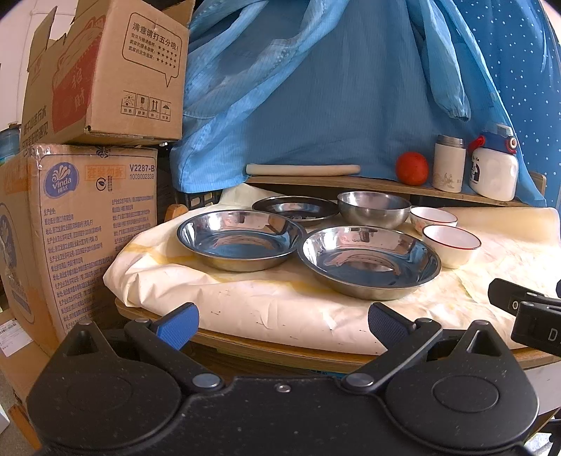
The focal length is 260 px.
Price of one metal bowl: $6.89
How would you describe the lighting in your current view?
Bright and even

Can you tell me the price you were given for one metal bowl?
The price given for one metal bowl is $6.89.

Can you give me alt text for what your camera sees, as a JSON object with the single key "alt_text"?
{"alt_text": "A robot gripper in front of a table holding metal bowls and two white bowls, with cardboard boxes stacked on the left and blue fabric hanging behind."}

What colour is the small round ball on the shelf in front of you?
The ball is red.

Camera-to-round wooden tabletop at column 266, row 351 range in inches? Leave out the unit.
7.5

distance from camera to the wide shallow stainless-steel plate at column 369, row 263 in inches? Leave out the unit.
11.5

